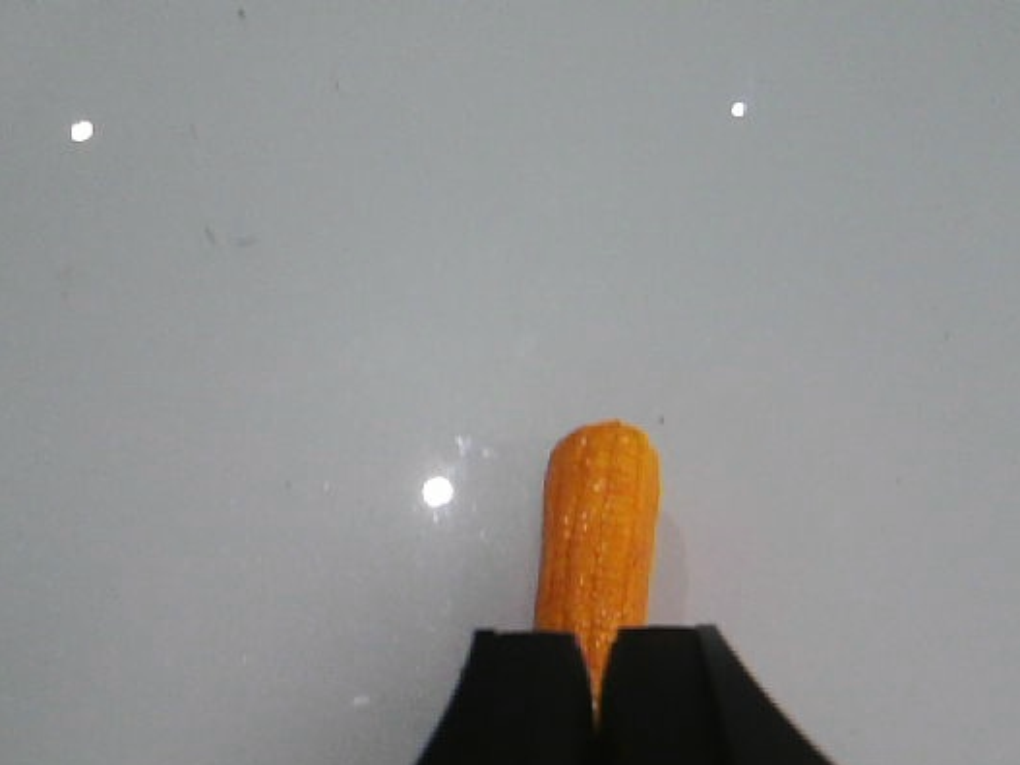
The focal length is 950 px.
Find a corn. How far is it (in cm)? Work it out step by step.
Location: (600, 485)
Opposite edges: (543, 557), (651, 564)
Size in pixels = √((651 − 543)² + (564 − 557)²) = 108 px
Actual size ≈ 3.9 cm
Depth = focal length × actual size / size in pixels = 950 × 3.9 / 108 = 34.3 cm
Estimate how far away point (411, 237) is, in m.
0.485
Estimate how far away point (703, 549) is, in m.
0.377
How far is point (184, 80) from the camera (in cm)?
57.2
